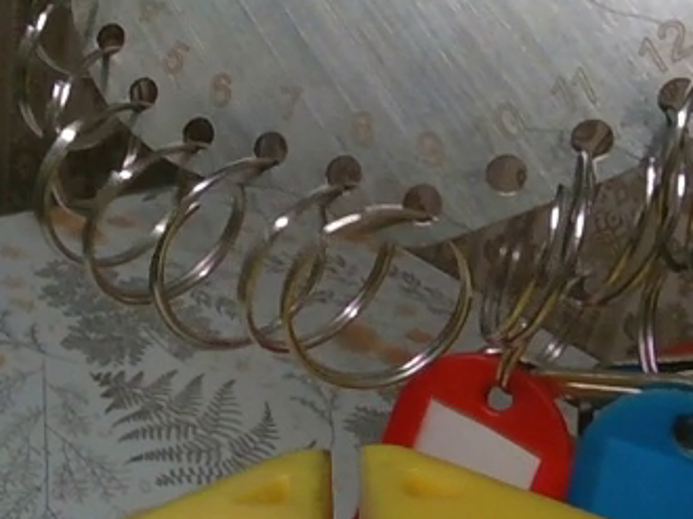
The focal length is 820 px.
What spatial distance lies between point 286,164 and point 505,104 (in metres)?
0.03

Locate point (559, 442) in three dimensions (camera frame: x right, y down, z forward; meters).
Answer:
(0.025, 0.021, 0.099)

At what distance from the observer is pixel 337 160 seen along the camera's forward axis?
9.6 cm

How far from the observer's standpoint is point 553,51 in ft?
0.29

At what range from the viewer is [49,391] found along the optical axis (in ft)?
1.63

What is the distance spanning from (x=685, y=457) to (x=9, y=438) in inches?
17.08

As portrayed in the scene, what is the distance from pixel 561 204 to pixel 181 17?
5.2 centimetres

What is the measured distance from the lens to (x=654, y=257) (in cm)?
8.8

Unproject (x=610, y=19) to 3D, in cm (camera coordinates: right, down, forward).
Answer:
(2.8, -2.5, 8.5)

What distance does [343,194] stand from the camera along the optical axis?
9.6 centimetres

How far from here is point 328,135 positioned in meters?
0.10

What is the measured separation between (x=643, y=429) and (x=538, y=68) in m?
0.04

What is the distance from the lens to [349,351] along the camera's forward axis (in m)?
0.60

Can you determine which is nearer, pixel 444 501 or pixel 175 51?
pixel 444 501

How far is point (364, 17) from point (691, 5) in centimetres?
3.5

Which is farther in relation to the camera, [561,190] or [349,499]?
[349,499]

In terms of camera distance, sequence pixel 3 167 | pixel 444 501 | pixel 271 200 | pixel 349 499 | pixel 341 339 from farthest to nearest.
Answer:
pixel 3 167 → pixel 341 339 → pixel 349 499 → pixel 271 200 → pixel 444 501

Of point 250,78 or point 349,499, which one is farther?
point 349,499

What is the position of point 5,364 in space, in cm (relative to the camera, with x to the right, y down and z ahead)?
(-21.0, 6.4, 51.0)

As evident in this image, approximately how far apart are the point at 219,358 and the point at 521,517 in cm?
49.8

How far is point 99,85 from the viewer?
10.4 centimetres

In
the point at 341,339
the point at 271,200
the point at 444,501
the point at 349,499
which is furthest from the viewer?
the point at 341,339

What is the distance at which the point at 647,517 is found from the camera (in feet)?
0.30
